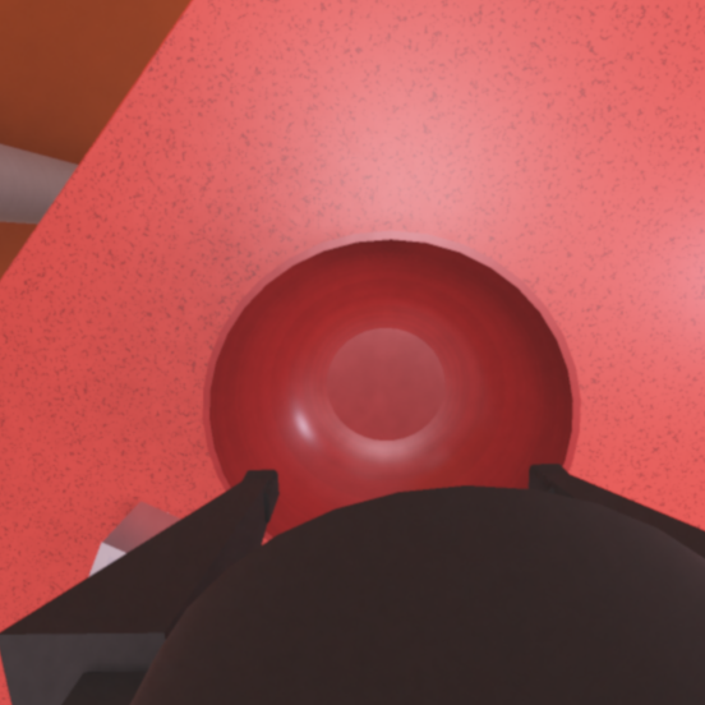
How much farther than the spot at column 231, row 562 is the bowl at column 387, row 376 from the camera (centimetres)? 14.3 cm
How much farther than the spot at column 630, row 336 is the spot at column 54, row 575 from the camera (centimetres)? 5.8 cm
How much farther than the spot at column 289, row 24 is the spot at column 22, row 17 from the camera (centimetres)? 28.5 cm
Work out how far the spot at column 221, row 198 is from the camera's viewpoint. Give it in centimetres. 21.8 cm
